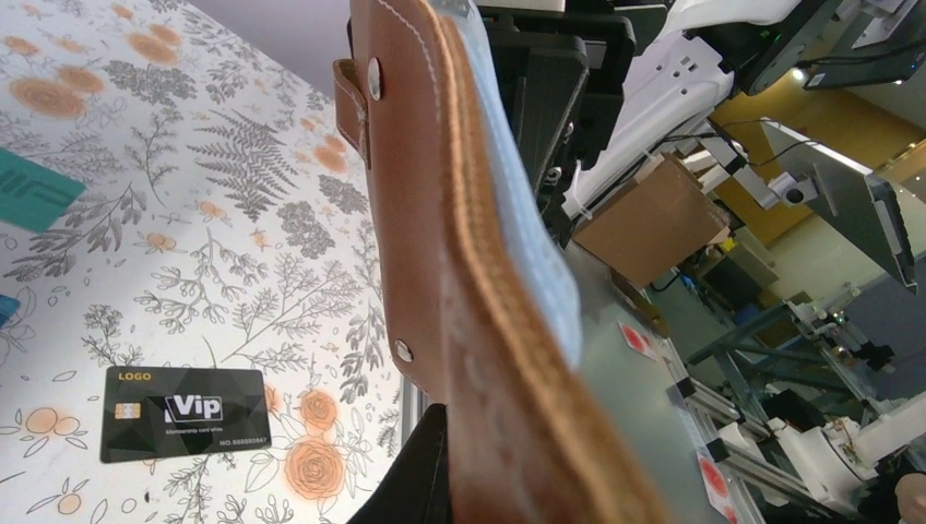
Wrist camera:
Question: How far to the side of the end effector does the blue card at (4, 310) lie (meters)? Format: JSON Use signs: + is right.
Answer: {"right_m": -0.240}

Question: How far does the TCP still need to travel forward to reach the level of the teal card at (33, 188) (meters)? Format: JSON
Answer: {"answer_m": 0.208}

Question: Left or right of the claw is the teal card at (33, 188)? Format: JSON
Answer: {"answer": "left"}

